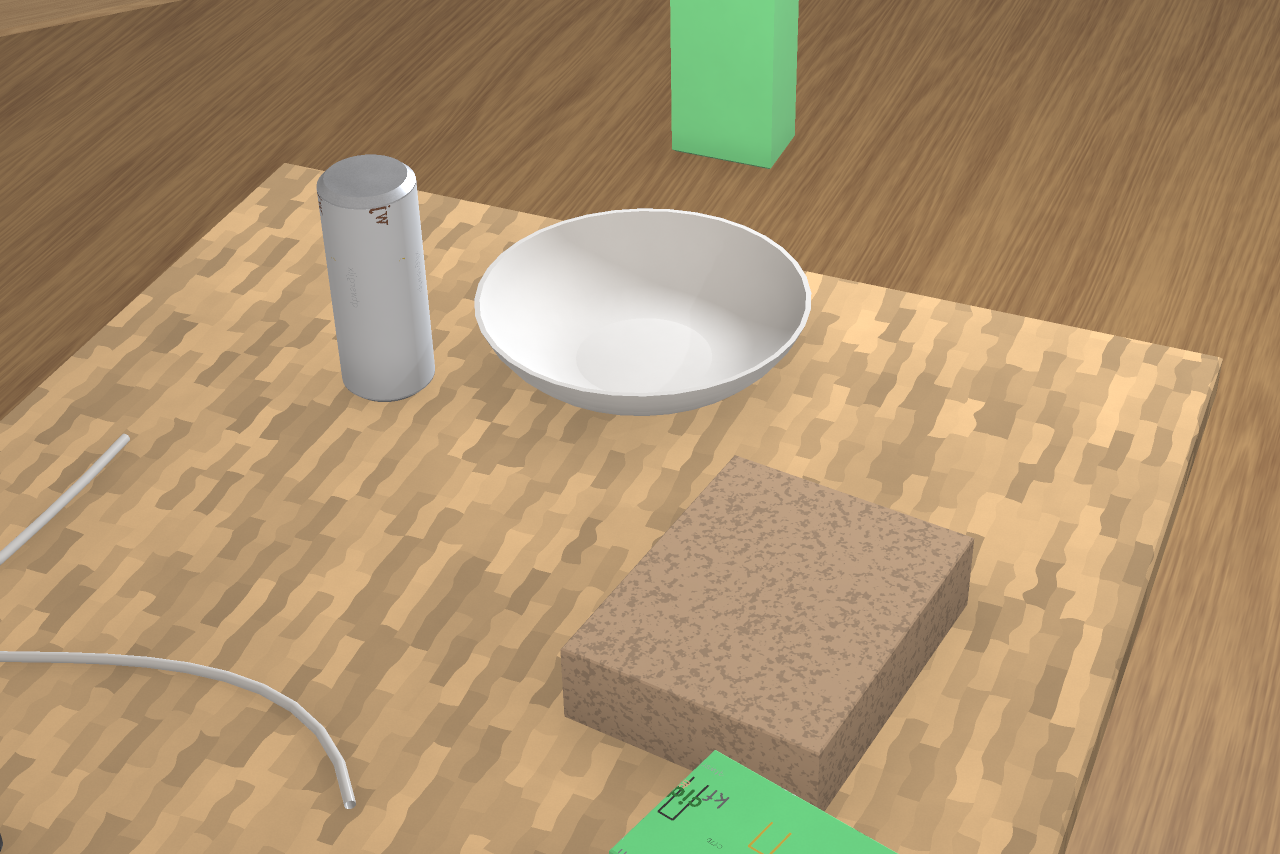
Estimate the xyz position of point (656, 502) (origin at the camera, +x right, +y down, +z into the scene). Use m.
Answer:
(0.009, 0.040, 1.067)

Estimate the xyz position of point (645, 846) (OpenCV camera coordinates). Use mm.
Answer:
(2, 163, 788)

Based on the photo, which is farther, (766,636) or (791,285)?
(791,285)

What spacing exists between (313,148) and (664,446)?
1.65 metres

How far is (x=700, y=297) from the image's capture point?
120.3 cm

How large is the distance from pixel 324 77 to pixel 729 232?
5.642 feet

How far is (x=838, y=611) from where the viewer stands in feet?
3.06

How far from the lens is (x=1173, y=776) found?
1.75 meters

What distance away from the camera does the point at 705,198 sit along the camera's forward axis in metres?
2.53

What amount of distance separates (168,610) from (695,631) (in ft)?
0.90

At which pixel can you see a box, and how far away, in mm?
[769,630], 923 mm

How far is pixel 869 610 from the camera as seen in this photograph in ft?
3.06

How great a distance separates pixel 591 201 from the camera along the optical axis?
8.296 ft

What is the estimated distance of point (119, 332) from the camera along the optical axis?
1.20m

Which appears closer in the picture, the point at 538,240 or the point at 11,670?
the point at 11,670

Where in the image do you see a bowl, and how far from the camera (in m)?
(643, 309), 1.204 m

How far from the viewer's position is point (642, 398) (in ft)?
3.50

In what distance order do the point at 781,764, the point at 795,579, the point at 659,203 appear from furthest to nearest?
the point at 659,203
the point at 795,579
the point at 781,764

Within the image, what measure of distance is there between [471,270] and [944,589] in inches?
16.66
